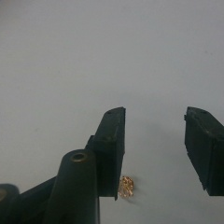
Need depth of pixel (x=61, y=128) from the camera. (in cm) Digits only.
20.3
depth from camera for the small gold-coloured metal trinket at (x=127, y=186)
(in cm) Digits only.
15.7
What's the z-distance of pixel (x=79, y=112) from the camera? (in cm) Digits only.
20.7
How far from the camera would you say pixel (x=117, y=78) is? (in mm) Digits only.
216
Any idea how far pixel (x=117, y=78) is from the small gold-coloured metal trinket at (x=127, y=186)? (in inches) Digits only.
4.3
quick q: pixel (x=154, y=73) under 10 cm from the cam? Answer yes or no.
no
